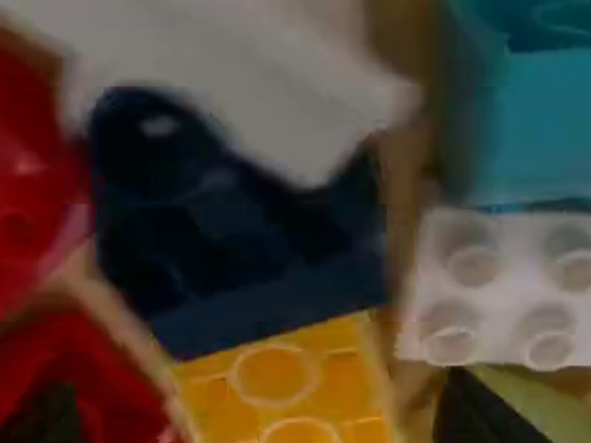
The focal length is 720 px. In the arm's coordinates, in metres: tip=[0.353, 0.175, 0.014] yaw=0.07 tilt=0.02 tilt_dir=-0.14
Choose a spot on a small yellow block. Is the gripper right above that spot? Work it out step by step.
Small yellow block: pixel (284, 414)
Going straight down, the gripper lands at: (257, 349)
Offset right in the image ≈ 0.004 m
Offset up in the image ≈ -0.014 m
Image right, in the arm's axes = (cos(yaw), sin(yaw)) = (cos(0.07), sin(0.07)) = (0.998, 0.070)
Image up, in the arm's axes = (-sin(yaw), cos(yaw)) = (-0.070, 0.998)
Move = offset right × image right + offset up × image up = 0.004 × (0.998, 0.070) + (-0.014) × (-0.070, 0.998) = (0.005, -0.014) m
Goal = tip + move = (0.353, 0.175) + (0.005, -0.014) = (0.358, 0.161) m
Length of the move = √(0.005² + (-0.014)²) = 0.015 m
Lined up (within 0.02 m)? 0.015 < 0.02, so yes
